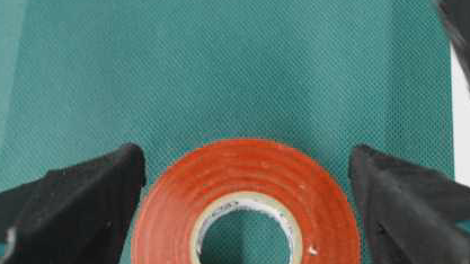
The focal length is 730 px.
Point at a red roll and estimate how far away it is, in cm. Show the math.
Position in the image: (268, 177)
Opposite edges: (132, 252), (358, 252)
Size in the image = 358 - 132 = 226 px
Physical size ~ 7.3 cm
Distance = focal length * physical size / size in the image = 730 * 7.3 / 226 = 23.6 cm
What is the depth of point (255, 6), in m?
0.282
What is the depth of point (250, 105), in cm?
27.0
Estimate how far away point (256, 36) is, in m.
0.279
